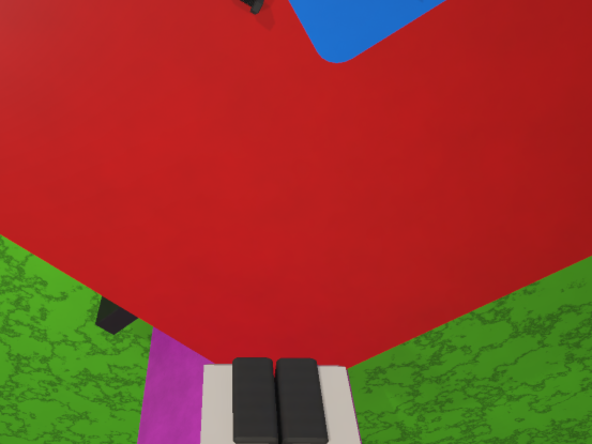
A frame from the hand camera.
fingertip proximity the point at x=101, y=216 or the bolt: The bolt.
